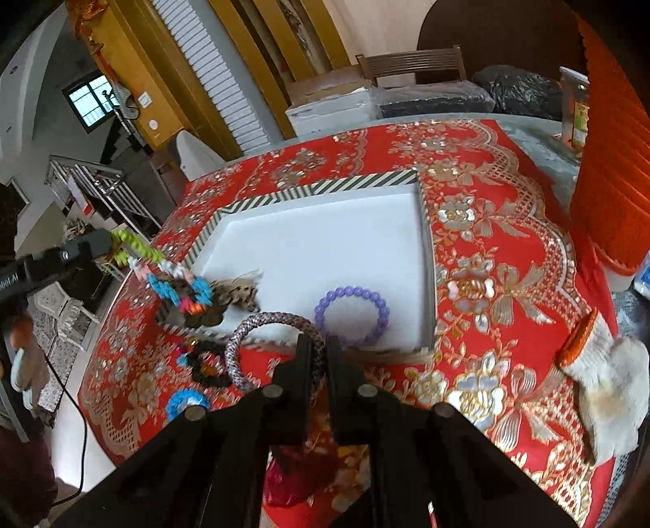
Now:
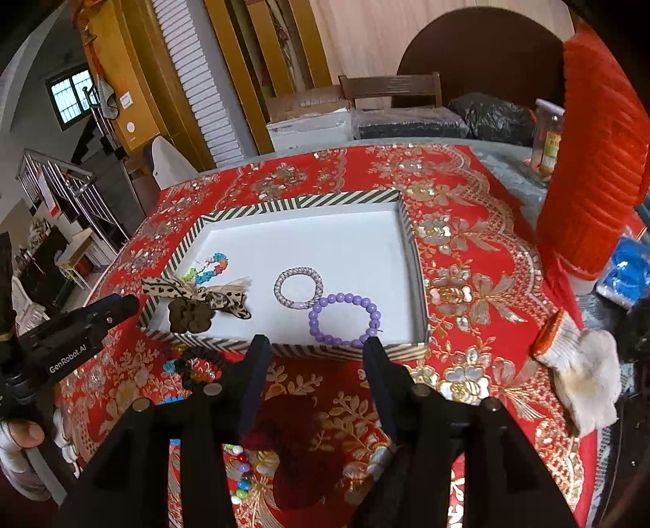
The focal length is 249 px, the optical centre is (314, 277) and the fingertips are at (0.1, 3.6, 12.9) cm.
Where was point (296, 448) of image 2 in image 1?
[290, 448]
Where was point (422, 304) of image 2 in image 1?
[432, 299]
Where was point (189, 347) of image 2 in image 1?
[200, 341]
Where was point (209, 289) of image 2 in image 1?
[220, 283]
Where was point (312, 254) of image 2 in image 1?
[325, 243]
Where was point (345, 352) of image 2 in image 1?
[348, 351]
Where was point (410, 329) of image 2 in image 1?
[420, 328]
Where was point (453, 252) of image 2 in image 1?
[476, 238]
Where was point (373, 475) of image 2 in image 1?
[363, 484]
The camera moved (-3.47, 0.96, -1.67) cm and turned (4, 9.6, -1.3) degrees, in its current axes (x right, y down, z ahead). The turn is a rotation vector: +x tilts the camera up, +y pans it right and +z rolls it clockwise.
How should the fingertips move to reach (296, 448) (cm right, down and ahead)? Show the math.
In image 1: (290, 448)
Lens distortion: noticeable, but triangulation still works here
Without the rotation = (290, 448) rotated by (-4, -9.6, 1.3) degrees = (240, 480)
Disparity in x = 240 - 296 = -56 px
Pixels from centre = 240 - 314 = -74 px
Depth = (focal length * move right - pixels from centre * move ahead) / disparity = (249 * (-3.47) - (-74) * (-1.67)) / (-56) = (-864.03 - 123.58) / (-56) = -987.61 / (-56) = 17.6 cm
Right of the camera ~ -1.5 cm
Down from the camera ~ 14.6 cm
Offset = (right, down, depth) - fingertips = (-1.5, 14.6, 17.6) - (0.1, 3.6, 12.9) = (-1.6, 11.0, 4.7) cm
Between the fingers? no
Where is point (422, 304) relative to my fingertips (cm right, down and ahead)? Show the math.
In image 1: (432, 299)
Lens distortion: small
Without the rotation = (432, 299) rotated by (-4, -9.6, 1.3) degrees = (384, 317)
Disparity in x = 384 - 422 = -38 px
Pixels from centre = 384 - 314 = 70 px
Depth = (focal length * move right - pixels from centre * move ahead) / disparity = (249 * (-3.47) - 70 * (-1.67)) / (-38) = (-864.03 - (-116.9)) / (-38) = -747.13 / (-38) = 19.7 cm
Right of the camera ~ 9.2 cm
Down from the camera ~ 2.2 cm
Offset = (right, down, depth) - fingertips = (9.2, 2.2, 19.7) - (0.1, 3.6, 12.9) = (9.1, -1.4, 6.8) cm
Between the fingers? no
